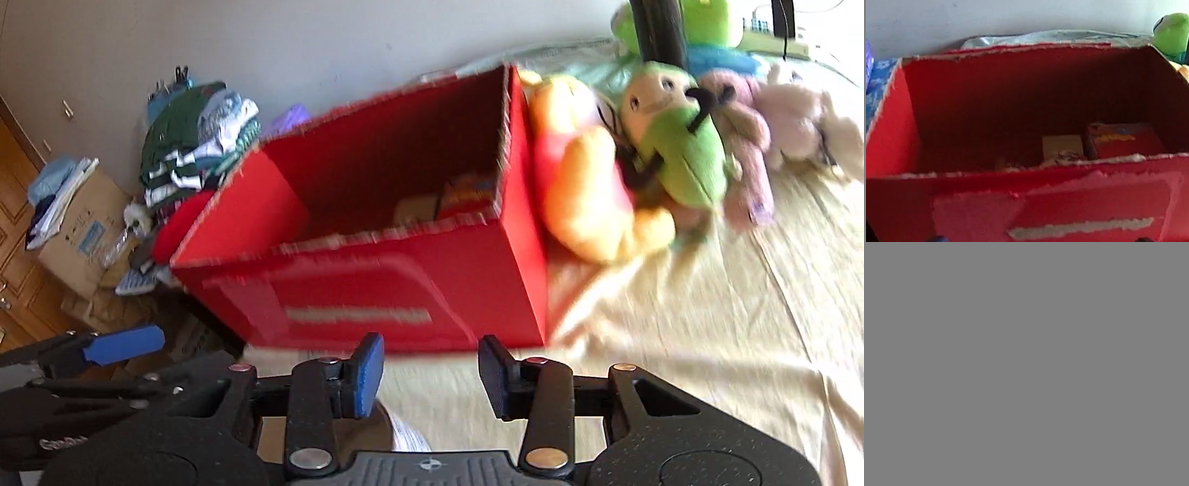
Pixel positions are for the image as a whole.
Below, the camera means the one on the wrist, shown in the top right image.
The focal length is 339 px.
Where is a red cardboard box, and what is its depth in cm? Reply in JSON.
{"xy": [1080, 212], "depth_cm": 24.8}
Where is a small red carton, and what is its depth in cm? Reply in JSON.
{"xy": [1125, 139], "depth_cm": 37.3}
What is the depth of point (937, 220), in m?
0.231
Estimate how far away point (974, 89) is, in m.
0.376
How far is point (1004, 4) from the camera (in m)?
0.684
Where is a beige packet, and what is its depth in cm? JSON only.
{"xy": [1062, 148], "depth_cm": 37.5}
